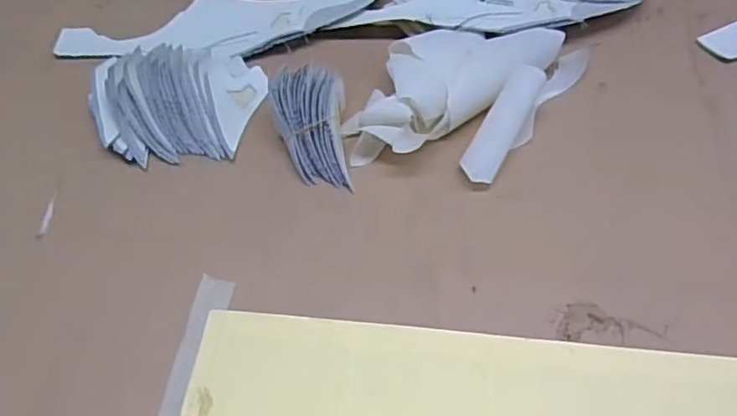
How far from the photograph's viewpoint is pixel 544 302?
15.48 inches

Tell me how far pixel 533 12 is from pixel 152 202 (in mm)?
349

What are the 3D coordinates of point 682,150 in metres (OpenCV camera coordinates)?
(0.236, -0.043, 0.465)

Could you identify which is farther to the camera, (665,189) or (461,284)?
(665,189)

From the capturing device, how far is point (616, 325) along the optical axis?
1.265 ft

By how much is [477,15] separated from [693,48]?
18.9 cm

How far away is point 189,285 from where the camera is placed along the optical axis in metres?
0.404

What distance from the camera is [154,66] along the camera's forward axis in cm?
45.9

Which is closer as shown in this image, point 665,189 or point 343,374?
point 343,374

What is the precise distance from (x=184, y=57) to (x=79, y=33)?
0.454 ft

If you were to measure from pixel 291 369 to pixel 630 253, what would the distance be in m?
0.236

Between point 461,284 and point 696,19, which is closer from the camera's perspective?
point 461,284

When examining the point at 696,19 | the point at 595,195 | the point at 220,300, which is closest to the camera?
the point at 220,300

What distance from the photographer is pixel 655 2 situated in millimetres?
566

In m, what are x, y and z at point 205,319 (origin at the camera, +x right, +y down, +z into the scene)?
(-0.103, 0.070, 0.392)

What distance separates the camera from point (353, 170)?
454 mm

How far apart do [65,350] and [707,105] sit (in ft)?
1.635

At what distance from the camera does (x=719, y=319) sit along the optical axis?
38.7 centimetres

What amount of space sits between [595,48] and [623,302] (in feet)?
0.778

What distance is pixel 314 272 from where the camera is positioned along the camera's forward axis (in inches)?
16.29

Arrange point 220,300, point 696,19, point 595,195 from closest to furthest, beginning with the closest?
point 220,300
point 595,195
point 696,19

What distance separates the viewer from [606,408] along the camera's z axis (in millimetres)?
350

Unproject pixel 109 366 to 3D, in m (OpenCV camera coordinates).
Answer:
(-0.157, 0.096, 0.375)
